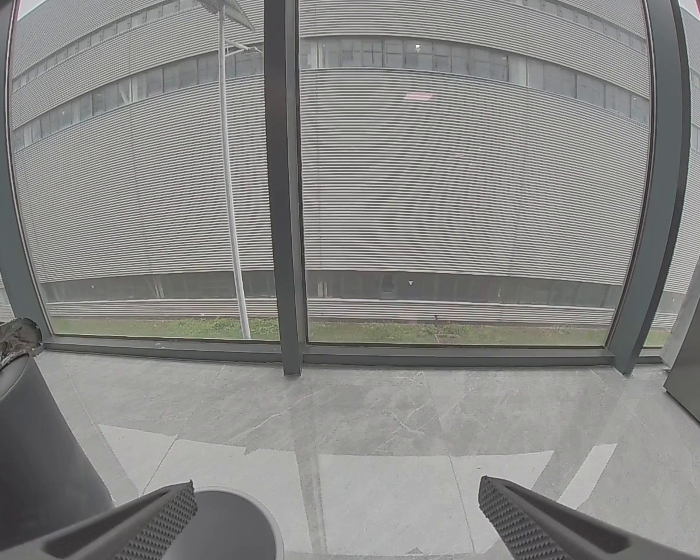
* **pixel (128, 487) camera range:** 50.5 centimetres
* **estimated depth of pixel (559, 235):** 101.1 centimetres
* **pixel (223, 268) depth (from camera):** 106.0 centimetres
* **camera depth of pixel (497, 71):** 86.3 centimetres
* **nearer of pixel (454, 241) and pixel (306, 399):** Pixel (306, 399)
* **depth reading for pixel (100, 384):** 87.9 centimetres
